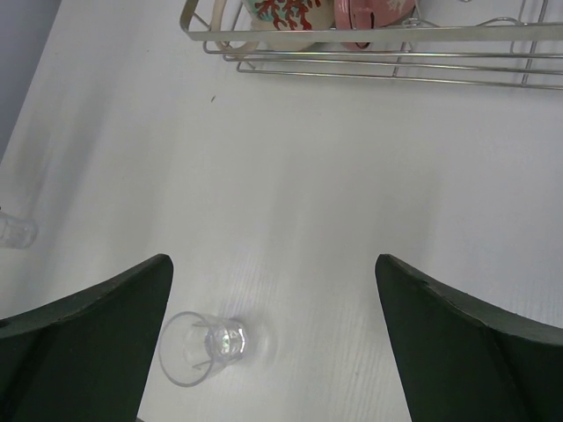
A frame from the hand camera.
To reach the horizontal middle of the picture, the dish rack located at (524, 59) must slide left.
Moving the dish rack located at (524, 59) over to the white mug located at (282, 15) requires a horizontal shift in the frame to the left.
